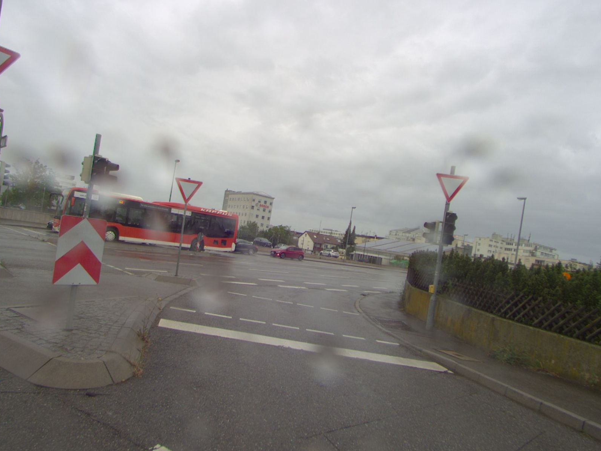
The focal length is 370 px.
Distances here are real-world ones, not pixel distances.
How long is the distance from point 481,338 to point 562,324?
1825 mm

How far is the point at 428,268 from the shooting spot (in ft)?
40.3

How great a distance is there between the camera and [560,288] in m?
7.21

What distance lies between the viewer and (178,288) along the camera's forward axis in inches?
381

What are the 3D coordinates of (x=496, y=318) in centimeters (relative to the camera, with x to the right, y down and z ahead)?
(414, 192, 810)

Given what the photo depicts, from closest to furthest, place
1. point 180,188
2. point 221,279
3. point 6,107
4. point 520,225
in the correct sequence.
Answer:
point 6,107
point 180,188
point 221,279
point 520,225

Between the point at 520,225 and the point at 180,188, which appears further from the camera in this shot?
the point at 520,225

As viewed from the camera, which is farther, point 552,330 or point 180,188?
point 180,188

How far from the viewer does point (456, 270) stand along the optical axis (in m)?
10.5

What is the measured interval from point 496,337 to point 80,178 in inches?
379

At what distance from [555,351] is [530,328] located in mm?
591

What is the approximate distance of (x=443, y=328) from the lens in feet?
33.6

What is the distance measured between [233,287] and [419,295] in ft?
20.0

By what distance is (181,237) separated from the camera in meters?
25.3

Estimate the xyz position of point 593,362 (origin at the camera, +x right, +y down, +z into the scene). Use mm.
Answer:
(4775, 2167, 6306)

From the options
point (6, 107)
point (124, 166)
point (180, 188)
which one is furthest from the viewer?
point (180, 188)

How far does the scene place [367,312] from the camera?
12136mm

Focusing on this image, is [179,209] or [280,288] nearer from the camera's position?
[280,288]

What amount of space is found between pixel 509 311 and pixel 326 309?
482 centimetres

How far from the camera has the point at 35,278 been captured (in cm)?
784

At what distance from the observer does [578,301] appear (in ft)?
23.5

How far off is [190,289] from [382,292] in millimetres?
13282

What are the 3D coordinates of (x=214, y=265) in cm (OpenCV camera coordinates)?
(-454, 202, 1910)
